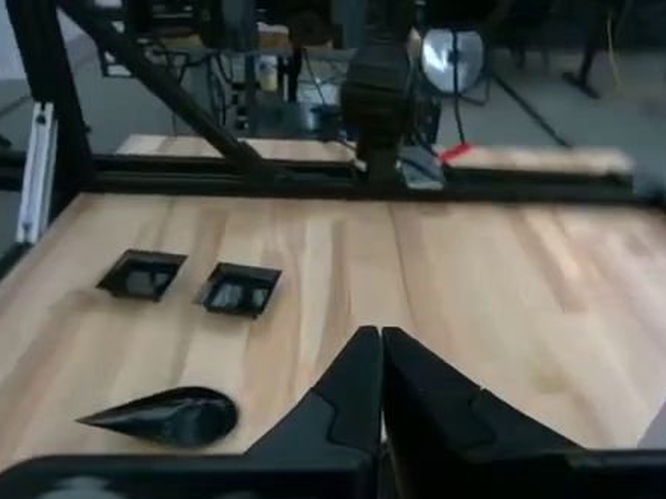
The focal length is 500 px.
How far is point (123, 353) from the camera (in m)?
0.38
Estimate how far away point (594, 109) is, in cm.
366.1
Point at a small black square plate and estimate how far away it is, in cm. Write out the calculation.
Pixel: (236, 289)
Edges: (203, 285), (271, 294)
Size in the image = √((271 - 203)² + (294 - 285)²) = 69 px
Physical size ≈ 6.1 cm
Depth = focal length × physical size / size in the image = 500 × 6.1 / 69 = 44.2 cm
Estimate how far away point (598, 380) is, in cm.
38.6
